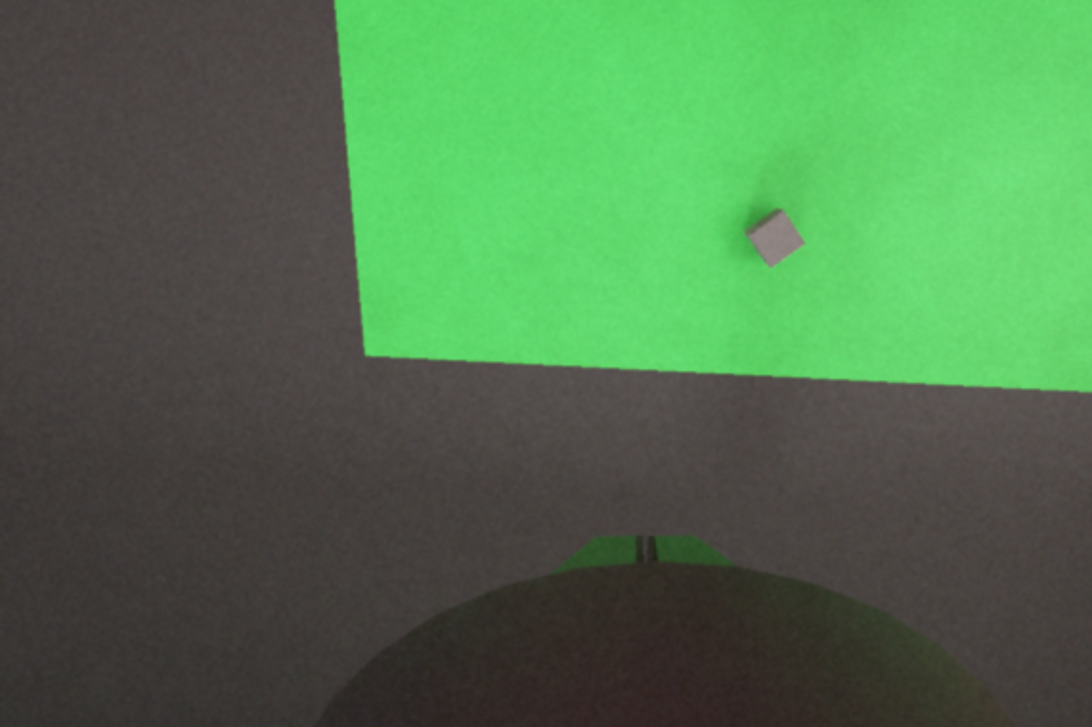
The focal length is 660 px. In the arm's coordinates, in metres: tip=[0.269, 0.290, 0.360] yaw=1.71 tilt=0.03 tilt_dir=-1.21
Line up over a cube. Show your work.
Cube: at (775, 238)
Going straight down, the gripper lands at: (649, 287)
Offset right in the picture ≈ 0.075 m
Offset up in the picture ≈ 0.032 m
Picture right, in the arm's axes = (cos(yaw), sin(yaw)) = (cos(1.71), sin(1.71)) = (-0.139, 0.990)
Picture up, in the arm's axes = (-sin(yaw), cos(yaw)) = (-0.990, -0.139)
Move = offset right × picture right + offset up × picture up = 0.075 × (-0.139, 0.990) + 0.032 × (-0.990, -0.139) = (-0.042, 0.070) m
New position = tip + move = (0.269, 0.290) + (-0.042, 0.070) = (0.227, 0.360) m
Length of the move = √((-0.042)² + 0.070²) = 0.082 m
Lined up already (within 0.02 m)? 0.082 ≥ 0.02, so no
